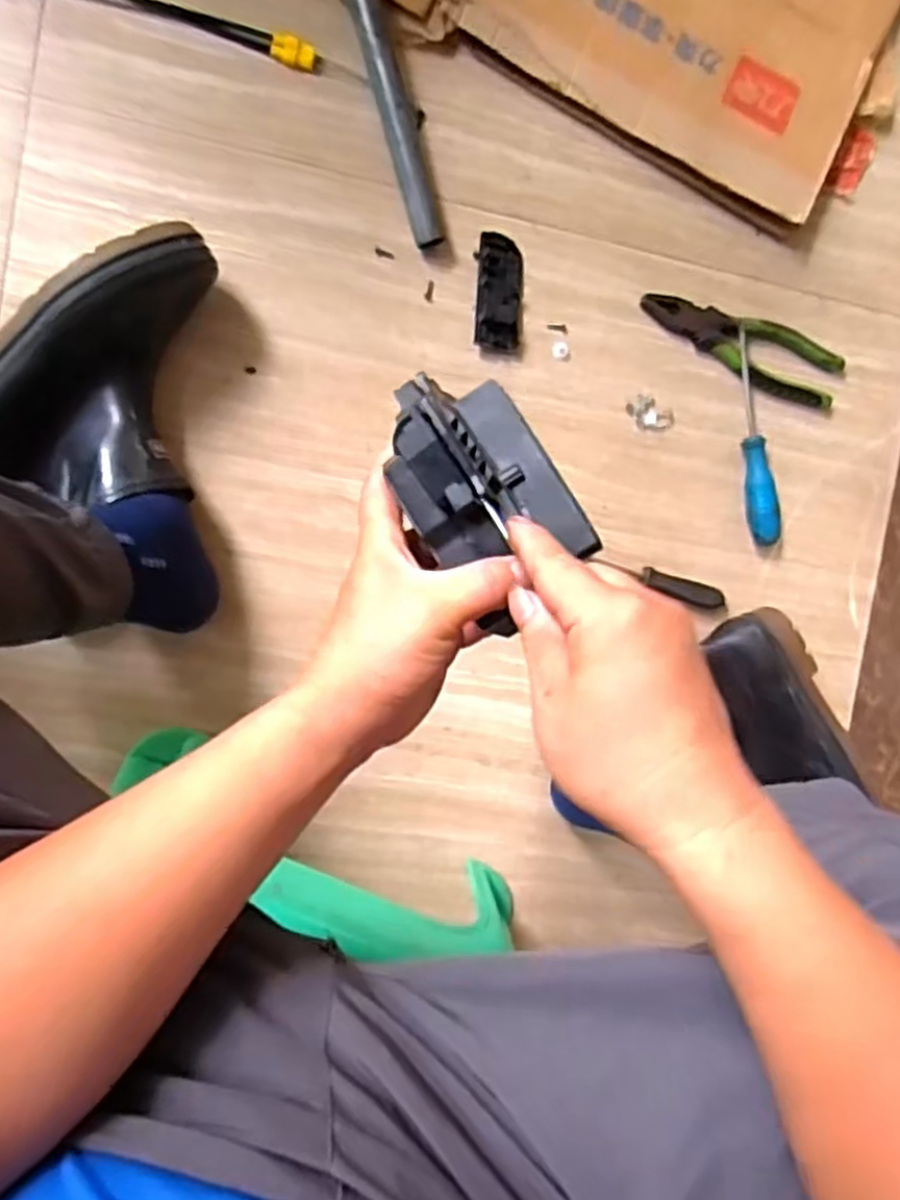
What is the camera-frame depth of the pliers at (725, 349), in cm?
72.2
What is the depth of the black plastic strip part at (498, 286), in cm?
68.0
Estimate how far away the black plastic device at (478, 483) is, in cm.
37.4
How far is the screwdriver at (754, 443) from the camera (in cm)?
72.6
